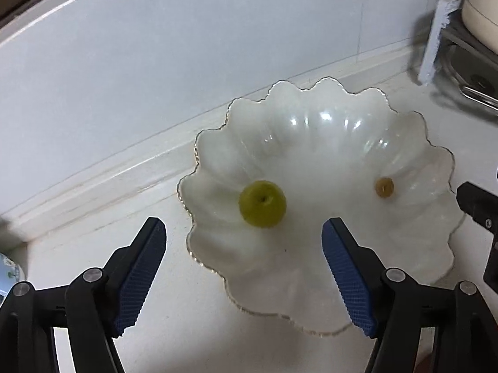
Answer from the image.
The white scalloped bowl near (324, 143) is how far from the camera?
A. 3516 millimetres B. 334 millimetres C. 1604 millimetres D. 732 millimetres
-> B.
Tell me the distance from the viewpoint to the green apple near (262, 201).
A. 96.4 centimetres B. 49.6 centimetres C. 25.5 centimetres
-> C.
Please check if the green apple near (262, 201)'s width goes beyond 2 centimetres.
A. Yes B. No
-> A.
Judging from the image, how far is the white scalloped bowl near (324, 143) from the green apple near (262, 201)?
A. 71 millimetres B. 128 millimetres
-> B.
